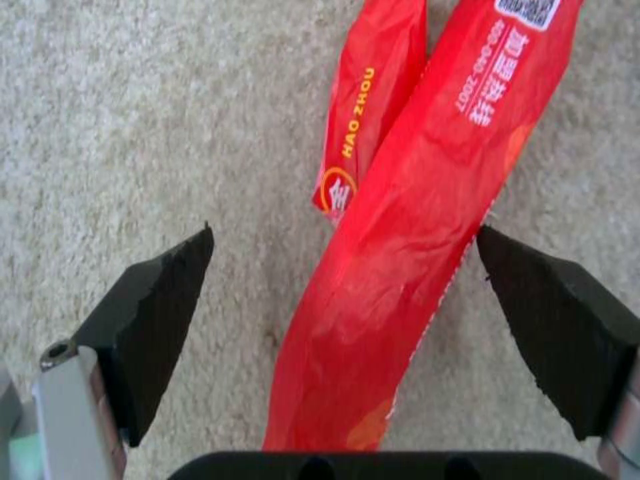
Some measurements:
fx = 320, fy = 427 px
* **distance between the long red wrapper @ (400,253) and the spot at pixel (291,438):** 6 centimeters
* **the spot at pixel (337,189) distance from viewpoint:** 14 centimeters
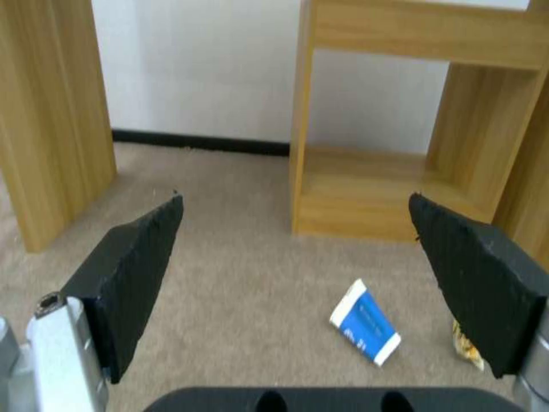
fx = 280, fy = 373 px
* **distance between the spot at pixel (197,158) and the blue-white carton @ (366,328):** 89 centimeters
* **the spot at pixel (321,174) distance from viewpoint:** 94 centimeters
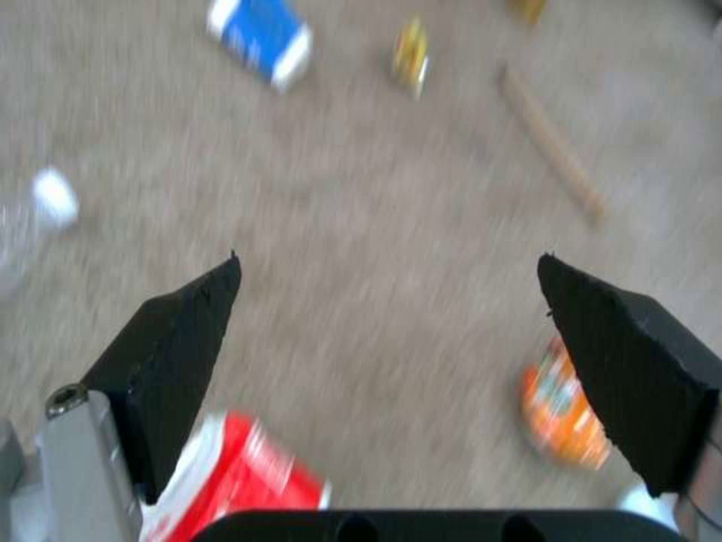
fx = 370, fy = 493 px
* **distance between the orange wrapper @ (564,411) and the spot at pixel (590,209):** 29 centimeters
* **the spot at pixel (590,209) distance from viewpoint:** 52 centimeters
